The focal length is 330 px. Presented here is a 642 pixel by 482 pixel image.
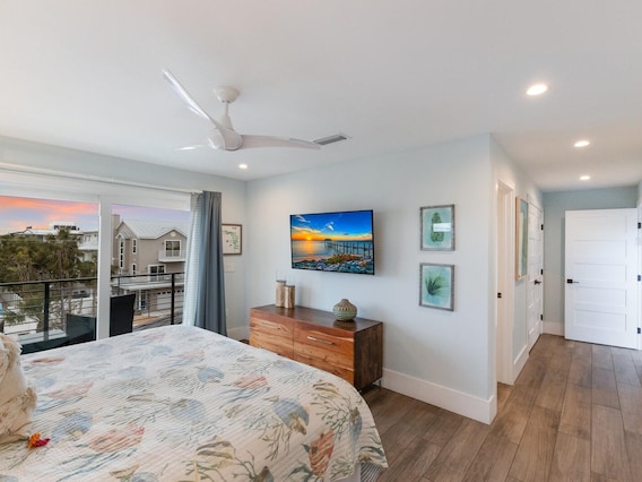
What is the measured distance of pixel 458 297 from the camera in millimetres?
2884

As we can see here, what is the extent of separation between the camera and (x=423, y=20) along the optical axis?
139 centimetres

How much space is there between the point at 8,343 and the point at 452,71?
2409 millimetres

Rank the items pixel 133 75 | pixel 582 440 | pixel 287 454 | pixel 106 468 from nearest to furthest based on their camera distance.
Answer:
pixel 106 468
pixel 287 454
pixel 133 75
pixel 582 440

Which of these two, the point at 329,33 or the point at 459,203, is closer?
the point at 329,33

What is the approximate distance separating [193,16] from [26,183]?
2.75 m

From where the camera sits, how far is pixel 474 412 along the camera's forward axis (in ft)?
9.09

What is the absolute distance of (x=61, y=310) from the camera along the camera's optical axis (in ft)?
11.1

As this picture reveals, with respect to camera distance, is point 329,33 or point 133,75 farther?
point 133,75

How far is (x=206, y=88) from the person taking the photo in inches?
77.3

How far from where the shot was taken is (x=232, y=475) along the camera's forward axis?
1.07m

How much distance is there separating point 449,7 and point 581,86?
1.16m

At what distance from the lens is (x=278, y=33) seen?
1.47 metres

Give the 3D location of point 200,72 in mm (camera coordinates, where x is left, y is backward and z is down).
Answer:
(662, -1793, -923)

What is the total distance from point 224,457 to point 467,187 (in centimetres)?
265

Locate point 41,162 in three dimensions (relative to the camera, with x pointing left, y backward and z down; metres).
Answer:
(2.64, -3.06, -0.74)

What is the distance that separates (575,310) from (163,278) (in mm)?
6047

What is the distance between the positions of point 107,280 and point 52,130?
5.04 feet

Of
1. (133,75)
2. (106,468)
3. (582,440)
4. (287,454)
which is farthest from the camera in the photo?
(582,440)

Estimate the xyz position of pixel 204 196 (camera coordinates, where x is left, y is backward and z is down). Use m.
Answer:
(1.53, -4.25, -0.58)

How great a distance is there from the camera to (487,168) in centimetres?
273

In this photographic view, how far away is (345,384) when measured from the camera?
1762 millimetres
